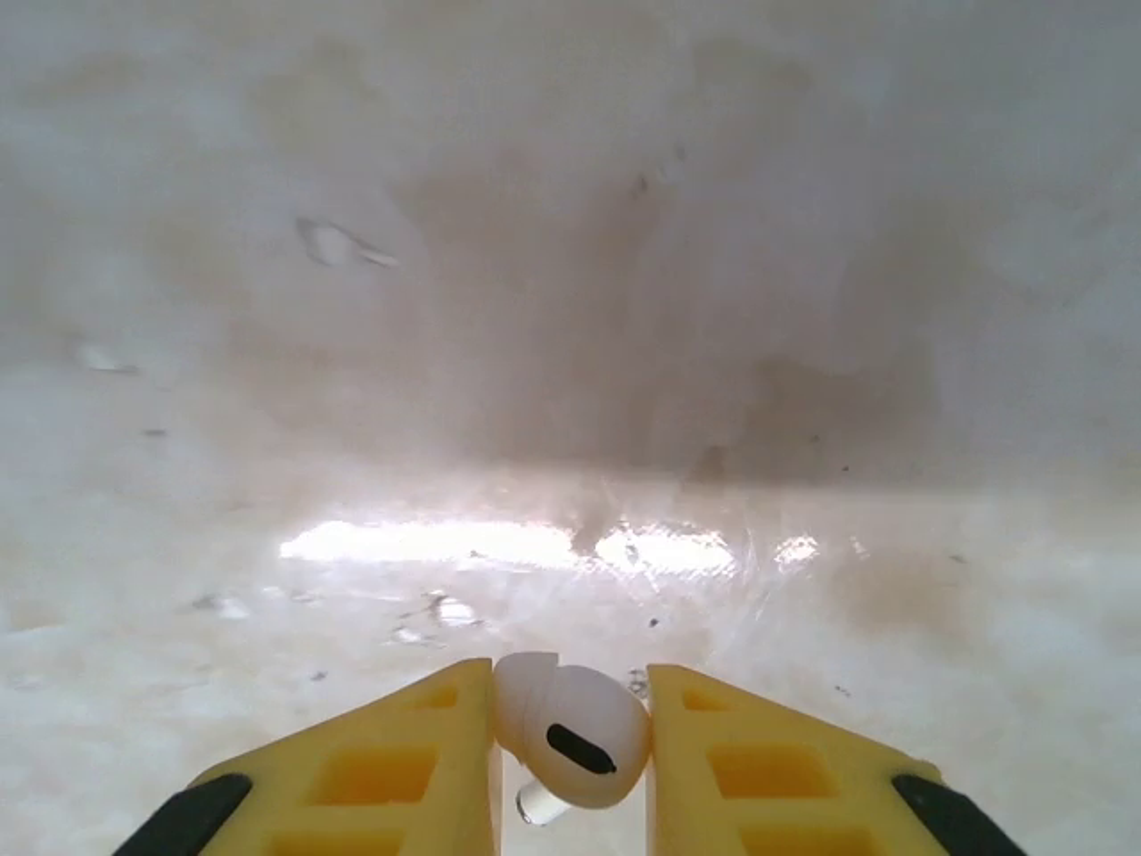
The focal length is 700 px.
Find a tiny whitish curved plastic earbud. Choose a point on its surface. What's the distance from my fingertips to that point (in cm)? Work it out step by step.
Where the fingertips would meet: pixel (575, 700), depth: about 9.3 cm
Tiny whitish curved plastic earbud: pixel (567, 721), depth: about 8.1 cm
Forward = object depth - fingertip depth = 8.1 - 9.3 = -1.2 cm
Right of the fingertips: about -0.1 cm
Down from the fingertips: about -0.2 cm
Straight-line distance = sqrt(forward^2 + right^2 + down^2) = sqrt((-1.2)^2 + (-0.1)^2 + (-0.2)^2) = 1.2 cm
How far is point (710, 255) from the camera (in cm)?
11.3
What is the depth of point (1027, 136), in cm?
10.4
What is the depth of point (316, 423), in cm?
12.9
